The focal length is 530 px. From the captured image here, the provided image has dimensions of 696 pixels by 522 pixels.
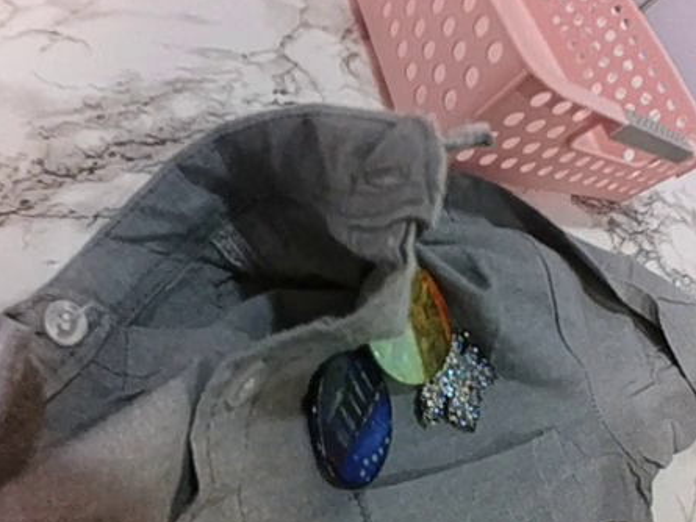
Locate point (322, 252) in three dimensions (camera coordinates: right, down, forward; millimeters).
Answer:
(-7, -2, 153)

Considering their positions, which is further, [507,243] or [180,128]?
[507,243]

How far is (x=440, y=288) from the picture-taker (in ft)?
0.647

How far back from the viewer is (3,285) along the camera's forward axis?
0.139 metres

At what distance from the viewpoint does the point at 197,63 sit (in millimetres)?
212

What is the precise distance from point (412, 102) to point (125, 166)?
131 mm

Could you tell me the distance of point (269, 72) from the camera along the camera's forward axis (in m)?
0.229

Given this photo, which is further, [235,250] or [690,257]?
[690,257]

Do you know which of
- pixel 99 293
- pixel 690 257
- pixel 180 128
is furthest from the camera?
pixel 690 257

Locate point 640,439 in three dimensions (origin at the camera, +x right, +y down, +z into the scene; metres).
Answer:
(0.157, 0.094, 0.244)

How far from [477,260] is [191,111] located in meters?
0.129

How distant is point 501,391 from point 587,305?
9.1 centimetres

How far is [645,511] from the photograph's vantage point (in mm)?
224

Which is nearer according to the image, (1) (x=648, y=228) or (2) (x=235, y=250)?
(2) (x=235, y=250)

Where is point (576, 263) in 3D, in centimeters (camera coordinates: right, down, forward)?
(12.1, 0.0, 26.5)

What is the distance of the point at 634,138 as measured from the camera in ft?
0.707

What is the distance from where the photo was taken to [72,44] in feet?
0.606

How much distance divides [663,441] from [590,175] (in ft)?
0.524

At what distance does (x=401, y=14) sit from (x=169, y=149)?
133 mm

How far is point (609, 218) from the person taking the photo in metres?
0.327

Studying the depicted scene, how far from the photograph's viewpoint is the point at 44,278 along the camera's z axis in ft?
0.479

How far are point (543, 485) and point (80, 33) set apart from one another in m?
0.265

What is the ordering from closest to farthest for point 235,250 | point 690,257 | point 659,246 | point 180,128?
point 235,250, point 180,128, point 659,246, point 690,257
